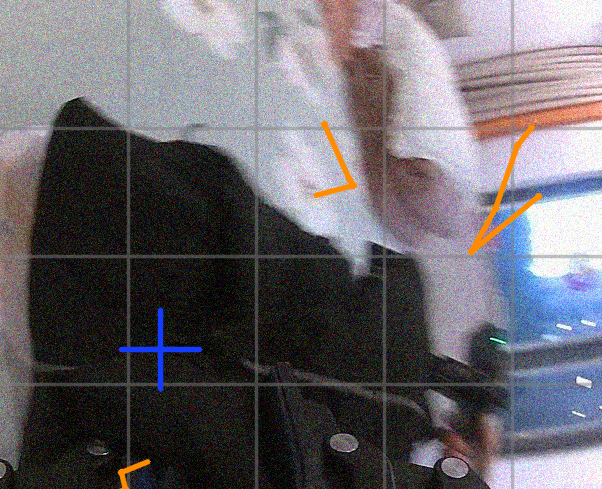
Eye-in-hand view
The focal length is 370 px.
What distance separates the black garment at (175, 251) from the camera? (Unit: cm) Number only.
18.2
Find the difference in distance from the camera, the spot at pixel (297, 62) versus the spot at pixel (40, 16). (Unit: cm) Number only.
52.7
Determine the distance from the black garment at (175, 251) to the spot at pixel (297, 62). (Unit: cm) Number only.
66.8
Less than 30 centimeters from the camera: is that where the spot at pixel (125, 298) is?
yes
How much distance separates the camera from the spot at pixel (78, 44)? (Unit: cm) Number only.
22.8
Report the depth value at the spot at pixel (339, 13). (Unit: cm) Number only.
113.2
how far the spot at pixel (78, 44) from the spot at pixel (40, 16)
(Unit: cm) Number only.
4.4
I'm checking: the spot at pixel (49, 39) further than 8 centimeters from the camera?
yes
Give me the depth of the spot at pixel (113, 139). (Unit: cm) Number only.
18.0
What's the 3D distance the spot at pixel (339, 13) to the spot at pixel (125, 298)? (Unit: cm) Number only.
131.1
